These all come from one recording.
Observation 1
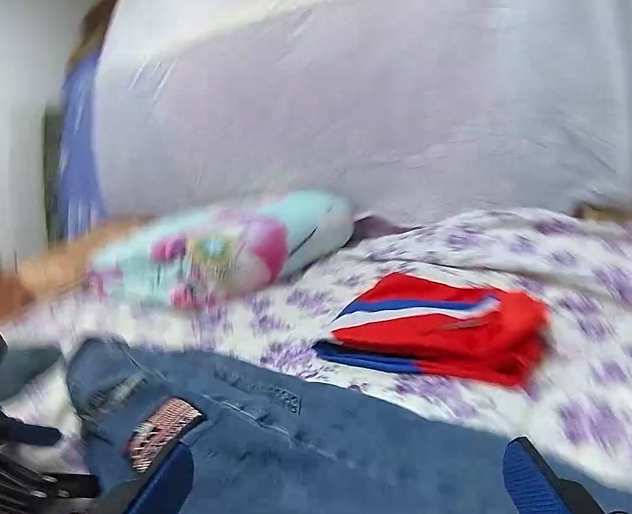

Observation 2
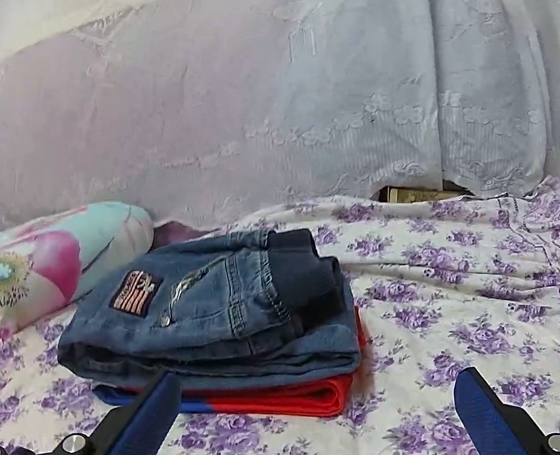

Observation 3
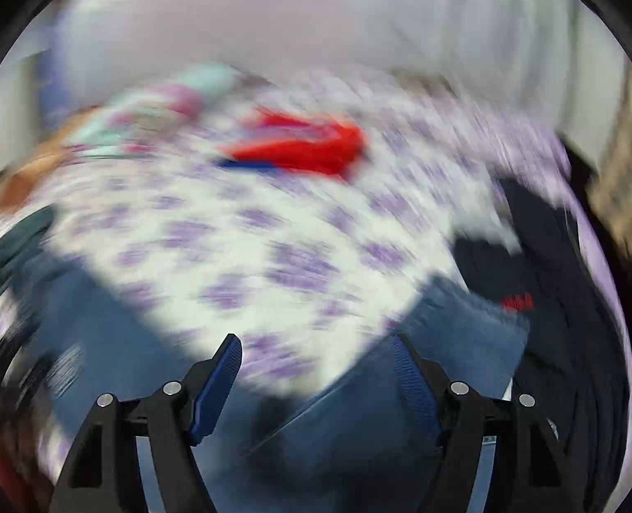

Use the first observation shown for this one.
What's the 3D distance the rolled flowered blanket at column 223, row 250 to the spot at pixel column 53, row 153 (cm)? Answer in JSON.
{"answer_cm": 134.3}

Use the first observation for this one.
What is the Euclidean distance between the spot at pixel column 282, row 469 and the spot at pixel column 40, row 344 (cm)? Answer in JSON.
{"answer_cm": 43.5}

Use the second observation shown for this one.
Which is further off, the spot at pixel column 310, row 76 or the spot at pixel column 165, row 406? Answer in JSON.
{"answer": "spot at pixel column 310, row 76"}

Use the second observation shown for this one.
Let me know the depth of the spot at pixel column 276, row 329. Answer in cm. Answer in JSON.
{"answer_cm": 23.6}

